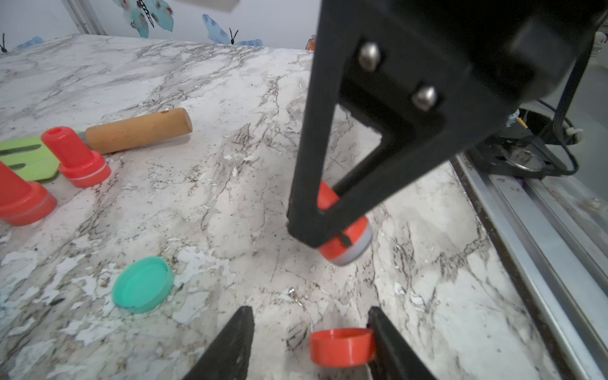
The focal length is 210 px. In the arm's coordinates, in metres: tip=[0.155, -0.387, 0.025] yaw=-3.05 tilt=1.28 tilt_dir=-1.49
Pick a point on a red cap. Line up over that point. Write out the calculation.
Red cap: pixel (342, 347)
Spot straight below the gripper: (306, 328)
Gap right in the picture: about 0.012 m
Gap up in the picture: about -0.015 m
Picture right, in the arm's axes = (cos(yaw), sin(yaw)) = (cos(-3.05), sin(-3.05)) = (-0.996, -0.091)
Picture up, in the arm's axes = (-sin(yaw), cos(yaw)) = (0.091, -0.996)
Move = gap right * picture right + gap up * picture up = 0.012 * (-0.996, -0.091) + (-0.015) * (0.091, -0.996) = (-0.013, 0.014) m
New position = tip + move = (0.155, -0.387) + (-0.013, 0.014) = (0.142, -0.373) m
Distance to move = sqrt((-0.013)^2 + 0.014^2) = 0.019 m
Lined up to begin with (within 0.02 m)? 0.019 < 0.02, so yes
